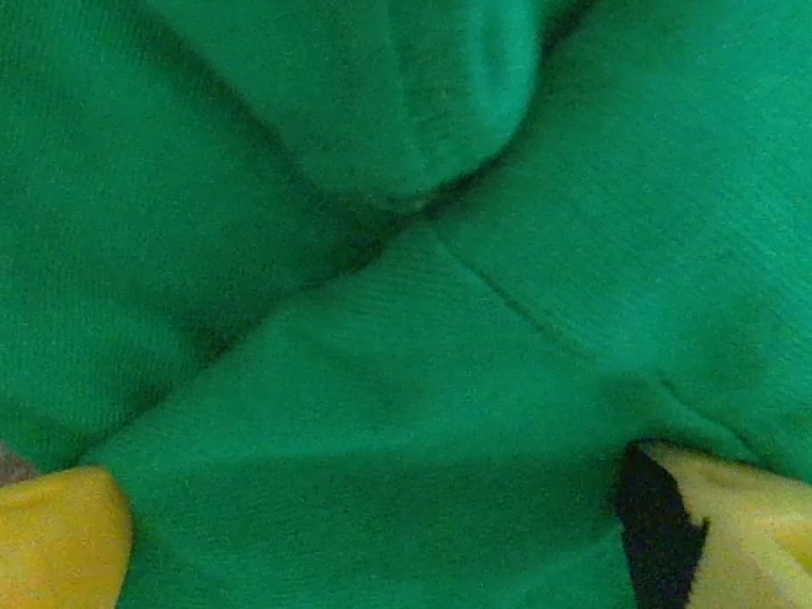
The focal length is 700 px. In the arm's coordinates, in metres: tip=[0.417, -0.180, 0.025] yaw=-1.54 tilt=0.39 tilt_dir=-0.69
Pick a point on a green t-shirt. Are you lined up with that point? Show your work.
Green t-shirt: at (247, 59)
Going straight down, the gripper lands at: (371, 478)
Gap right in the picture ~ -0.014 m
Gap up in the picture ~ 0.054 m
Picture right, in the arm's axes = (cos(yaw), sin(yaw)) = (cos(-1.54), sin(-1.54)) = (0.031, -1.000)
Picture up, in the arm's axes = (-sin(yaw), cos(yaw)) = (1.000, 0.031)
Move = gap right * picture right + gap up * picture up = -0.014 * (0.031, -1.000) + 0.054 * (1.000, 0.031) = (0.054, 0.016) m
Target = tip + move = (0.417, -0.180) + (0.054, 0.016) = (0.471, -0.164) m
Distance to move = sqrt(0.054**2 + 0.016**2) = 0.056 m
Lined up (within 0.02 m)? 0.056 >= 0.02, so no
